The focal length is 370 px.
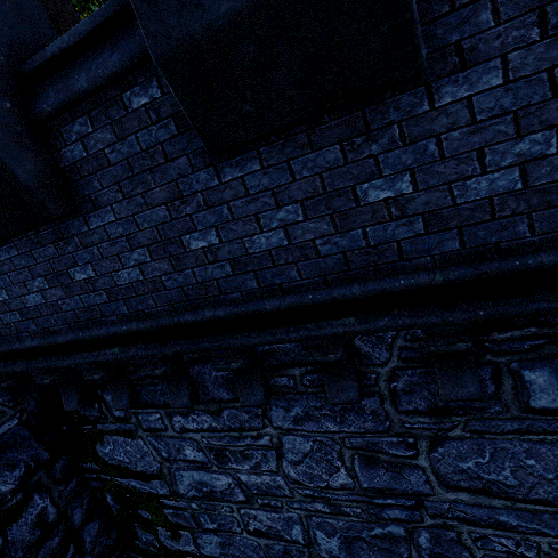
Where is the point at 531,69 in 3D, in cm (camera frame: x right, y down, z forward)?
(133, -112, 199)

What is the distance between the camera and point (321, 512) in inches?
187

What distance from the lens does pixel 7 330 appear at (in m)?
4.41

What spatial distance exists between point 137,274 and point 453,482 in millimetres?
3742

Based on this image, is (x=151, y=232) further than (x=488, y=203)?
Yes

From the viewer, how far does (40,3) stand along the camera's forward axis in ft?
10.5

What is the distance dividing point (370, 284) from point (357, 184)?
73cm

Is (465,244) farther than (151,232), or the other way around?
(151,232)

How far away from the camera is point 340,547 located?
489cm

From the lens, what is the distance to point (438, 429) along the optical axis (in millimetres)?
3717

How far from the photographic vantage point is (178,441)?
16.6ft

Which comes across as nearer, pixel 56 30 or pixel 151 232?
pixel 151 232

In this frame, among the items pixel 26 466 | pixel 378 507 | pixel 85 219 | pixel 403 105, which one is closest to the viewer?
pixel 403 105

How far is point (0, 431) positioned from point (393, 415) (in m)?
5.77

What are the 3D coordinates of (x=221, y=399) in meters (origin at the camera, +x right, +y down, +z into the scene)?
(-0.70, 1.44, 4.46)

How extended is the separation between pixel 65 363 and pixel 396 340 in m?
3.86

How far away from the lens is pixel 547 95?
2017mm

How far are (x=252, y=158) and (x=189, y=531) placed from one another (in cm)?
596

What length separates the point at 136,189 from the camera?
9.85 ft

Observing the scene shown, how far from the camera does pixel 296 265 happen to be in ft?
9.40

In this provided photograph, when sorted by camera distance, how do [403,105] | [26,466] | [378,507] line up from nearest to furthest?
[403,105]
[378,507]
[26,466]

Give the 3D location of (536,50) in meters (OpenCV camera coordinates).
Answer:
(1.34, -1.20, 1.95)

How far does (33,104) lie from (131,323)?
2.17 metres
